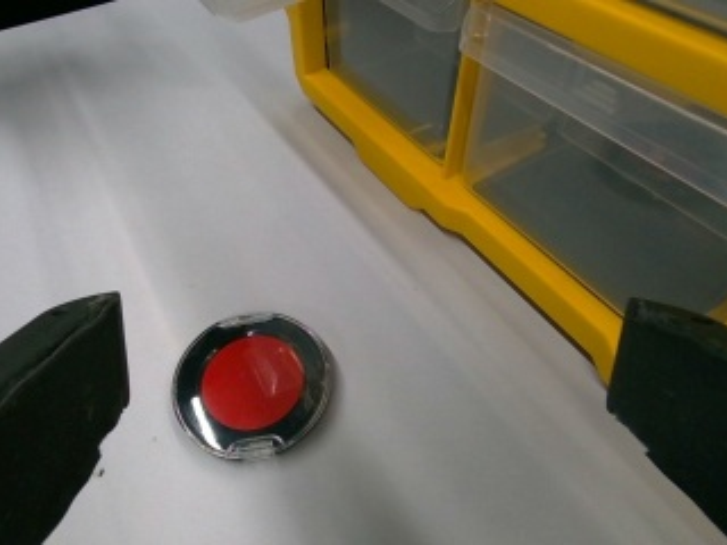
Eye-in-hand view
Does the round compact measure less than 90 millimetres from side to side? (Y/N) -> Y
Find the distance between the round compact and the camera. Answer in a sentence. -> Along the camera's viewing axis, the round compact is 193 millimetres out.
